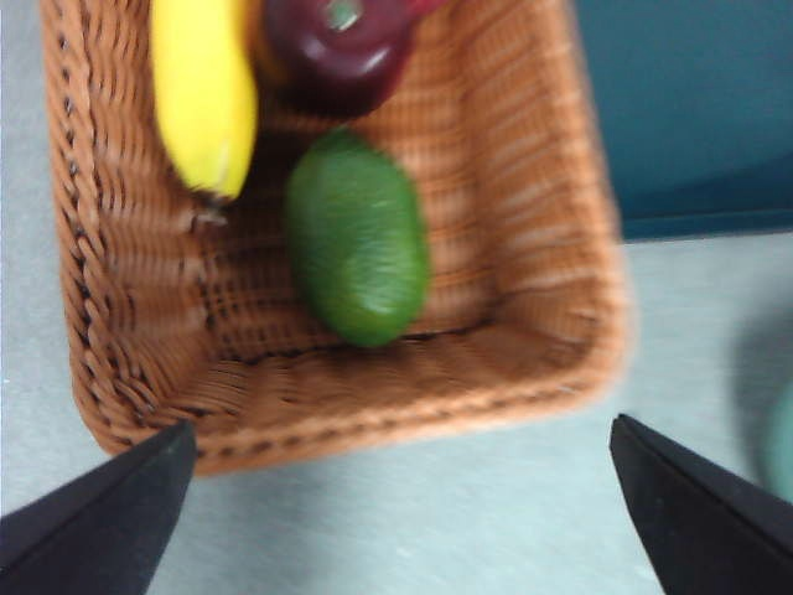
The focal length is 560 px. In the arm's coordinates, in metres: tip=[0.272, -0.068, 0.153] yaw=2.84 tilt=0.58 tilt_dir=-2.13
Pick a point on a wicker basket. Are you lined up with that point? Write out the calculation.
Wicker basket: pixel (532, 348)
Where the gripper would land: (375, 425)
Offset right in the image ≈ 0.066 m
Offset up in the image ≈ 0.030 m
Image right, in the arm's axes = (cos(yaw), sin(yaw)) = (cos(2.84), sin(2.84)) = (-0.955, 0.297)
Image up, in the arm's axes = (-sin(yaw), cos(yaw)) = (-0.297, -0.955)
Move = offset right × image right + offset up × image up = 0.066 × (-0.955, 0.297) + 0.030 × (-0.297, -0.955) = (-0.072, -0.009) m
Target = tip + move = (0.272, -0.068) + (-0.072, -0.009) = (0.200, -0.077) m
Length of the move = √((-0.072)² + (-0.009)²) = 0.073 m
Lined up (within 0.02 m)? 0.073 ≥ 0.02, so no
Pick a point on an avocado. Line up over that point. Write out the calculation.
Avocado: pixel (358, 239)
Where the gripper would land: (375, 425)
Offset right in the image ≈ -0.007 m
Offset up in the image ≈ 0.066 m
Image right, in the arm's axes = (cos(yaw), sin(yaw)) = (cos(2.84), sin(2.84)) = (-0.955, 0.297)
Image up, in the arm's axes = (-sin(yaw), cos(yaw)) = (-0.297, -0.955)
Move = offset right × image right + offset up × image up = -0.007 × (-0.955, 0.297) + 0.066 × (-0.297, -0.955) = (-0.013, -0.065) m
Target = tip + move = (0.272, -0.068) + (-0.013, -0.065) = (0.259, -0.133) m
Length of the move = √((-0.013)² + (-0.065)²) = 0.066 m
Lined up before the move (within 0.02 m)? 0.066 ≥ 0.02, so no
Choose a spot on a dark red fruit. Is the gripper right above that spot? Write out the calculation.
Dark red fruit: pixel (338, 51)
Where the gripper would land: (375, 425)
Offset right in the image ≈ -0.015 m
Offset up in the image ≈ 0.133 m
Image right, in the arm's axes = (cos(yaw), sin(yaw)) = (cos(2.84), sin(2.84)) = (-0.955, 0.297)
Image up, in the arm's axes = (-sin(yaw), cos(yaw)) = (-0.297, -0.955)
Move = offset right × image right + offset up × image up = -0.015 × (-0.955, 0.297) + 0.133 × (-0.297, -0.955) = (-0.025, -0.131) m
Target = tip + move = (0.272, -0.068) + (-0.025, -0.131) = (0.247, -0.199) m
Length of the move = √((-0.025)² + (-0.131)²) = 0.133 m
Lined up (within 0.02 m)? 0.133 ≥ 0.02, so no
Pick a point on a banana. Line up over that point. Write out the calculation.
Banana: pixel (202, 91)
Where the gripper would land: (375, 425)
Offset right in the image ≈ -0.065 m
Offset up in the image ≈ 0.121 m
Image right, in the arm's axes = (cos(yaw), sin(yaw)) = (cos(2.84), sin(2.84)) = (-0.955, 0.297)
Image up, in the arm's axes = (-sin(yaw), cos(yaw)) = (-0.297, -0.955)
Move = offset right × image right + offset up × image up = -0.065 × (-0.955, 0.297) + 0.121 × (-0.297, -0.955) = (0.026, -0.135) m
Target = tip + move = (0.272, -0.068) + (0.026, -0.135) = (0.298, -0.203) m
Length of the move = √(0.026² + (-0.135)²) = 0.137 m
Lined up before the move (within 0.02 m)? 0.137 ≥ 0.02, so no
